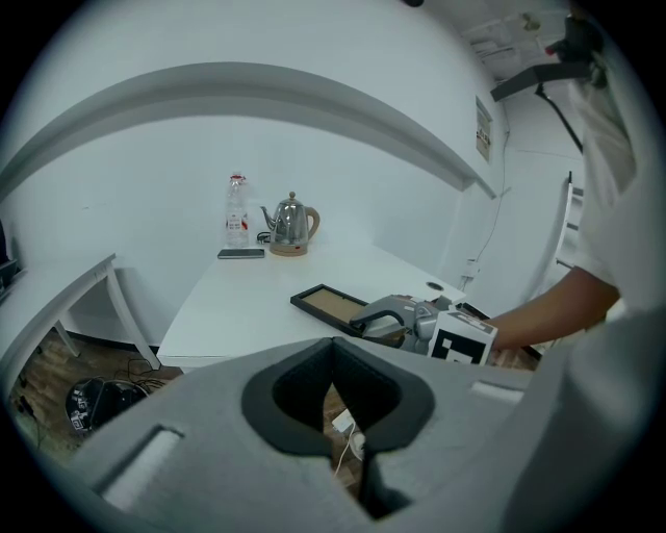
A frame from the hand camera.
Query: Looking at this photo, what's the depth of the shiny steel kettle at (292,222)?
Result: Roughly 578 millimeters
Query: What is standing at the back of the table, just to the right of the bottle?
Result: It is a metal kettle with a thin curved spout.
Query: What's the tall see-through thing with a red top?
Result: A plastic bottle
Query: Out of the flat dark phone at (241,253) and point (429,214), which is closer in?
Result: The flat dark phone at (241,253)
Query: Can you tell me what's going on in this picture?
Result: A wide-angle view over a gripper shows a white table with a few household items on it, while a person's arm reaches in from the right with a grey handheld device.
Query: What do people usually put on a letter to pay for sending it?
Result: A postage stamp
